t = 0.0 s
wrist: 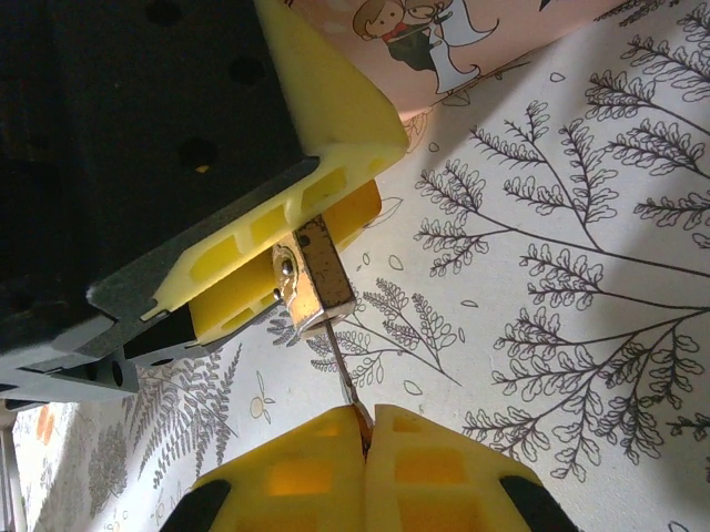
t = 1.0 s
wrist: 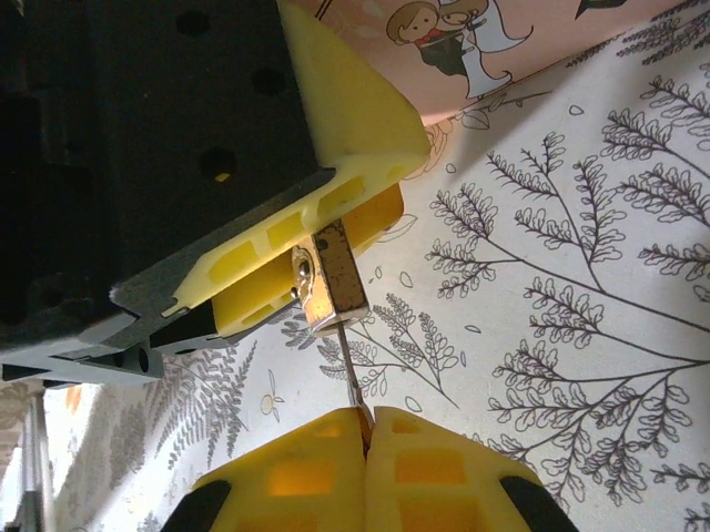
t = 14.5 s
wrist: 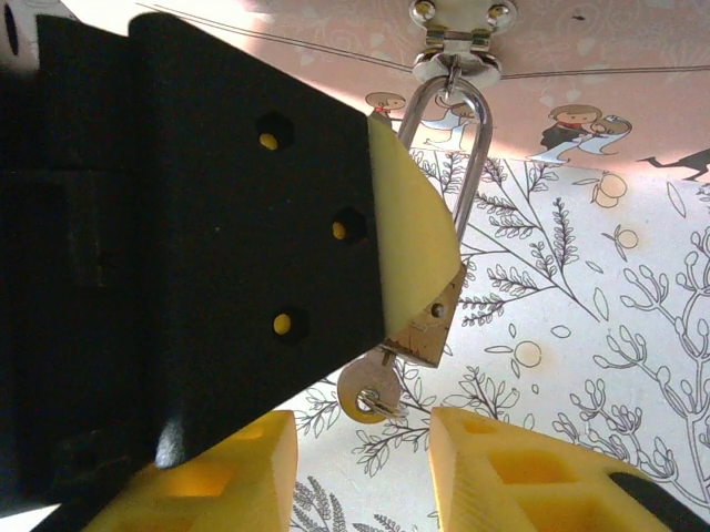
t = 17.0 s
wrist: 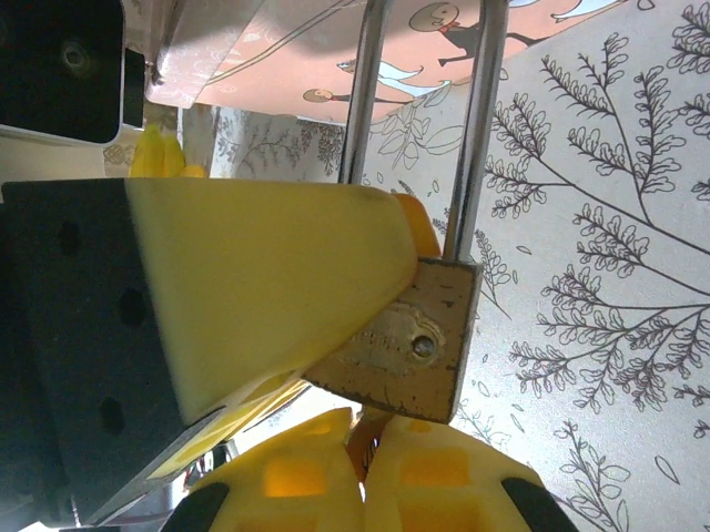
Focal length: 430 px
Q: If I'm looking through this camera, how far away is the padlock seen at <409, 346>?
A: 0.067 m
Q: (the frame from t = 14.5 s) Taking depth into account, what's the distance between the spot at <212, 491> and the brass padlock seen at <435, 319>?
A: 0.056 m
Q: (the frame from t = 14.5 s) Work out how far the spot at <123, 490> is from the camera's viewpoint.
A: 0.062 m
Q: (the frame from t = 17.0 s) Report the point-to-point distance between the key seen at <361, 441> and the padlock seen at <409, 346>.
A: 0.022 m
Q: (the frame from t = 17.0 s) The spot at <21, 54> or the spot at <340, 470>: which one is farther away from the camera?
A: the spot at <21, 54>
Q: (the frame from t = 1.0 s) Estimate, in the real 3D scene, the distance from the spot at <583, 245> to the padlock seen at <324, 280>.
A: 0.059 m
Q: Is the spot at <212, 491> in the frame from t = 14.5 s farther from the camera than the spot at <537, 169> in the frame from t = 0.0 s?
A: no
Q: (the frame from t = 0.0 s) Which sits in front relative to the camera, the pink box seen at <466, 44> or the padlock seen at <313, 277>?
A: the padlock
